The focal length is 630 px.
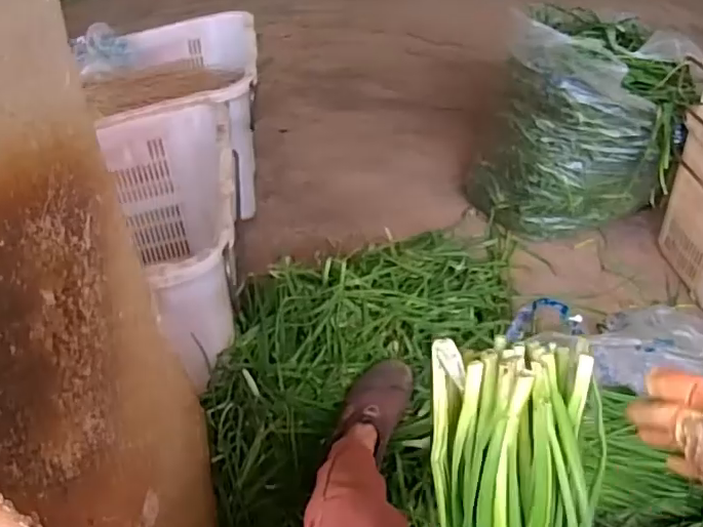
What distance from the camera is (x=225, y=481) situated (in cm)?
87.3

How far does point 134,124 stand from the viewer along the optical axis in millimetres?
1157

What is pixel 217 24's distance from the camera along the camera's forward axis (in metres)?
1.55

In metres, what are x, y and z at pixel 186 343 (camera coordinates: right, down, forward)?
(-0.250, 0.111, 0.927)

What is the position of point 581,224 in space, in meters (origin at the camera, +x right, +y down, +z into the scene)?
(0.487, -0.096, 1.294)

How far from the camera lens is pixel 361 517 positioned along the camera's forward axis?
491 mm

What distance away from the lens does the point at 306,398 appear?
97.2cm

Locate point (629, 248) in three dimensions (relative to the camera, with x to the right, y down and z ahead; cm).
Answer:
(60.7, -5.1, 130.5)

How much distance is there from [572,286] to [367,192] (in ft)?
1.65

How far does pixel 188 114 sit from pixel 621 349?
2.911ft

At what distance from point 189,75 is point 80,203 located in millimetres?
887

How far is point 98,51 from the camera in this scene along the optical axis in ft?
4.57

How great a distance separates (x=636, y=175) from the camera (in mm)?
1208

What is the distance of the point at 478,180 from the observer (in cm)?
138.9

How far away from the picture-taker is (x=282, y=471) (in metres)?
0.90
